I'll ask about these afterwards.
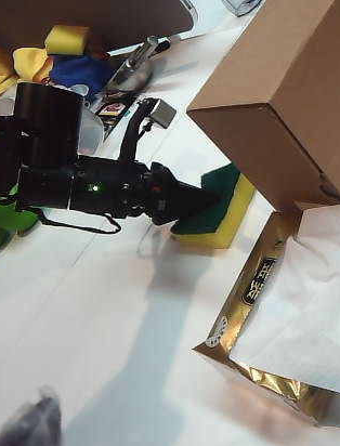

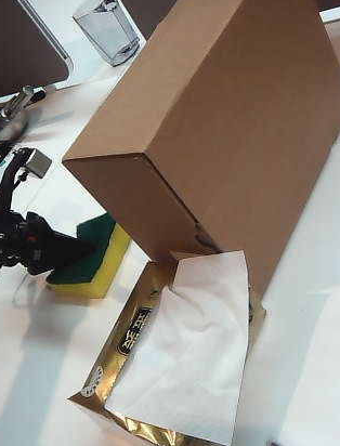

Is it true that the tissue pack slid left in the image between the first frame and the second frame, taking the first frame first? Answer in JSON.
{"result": "yes"}
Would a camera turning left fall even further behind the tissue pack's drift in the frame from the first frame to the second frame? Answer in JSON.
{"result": "no"}
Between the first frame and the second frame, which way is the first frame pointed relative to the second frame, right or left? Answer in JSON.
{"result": "left"}
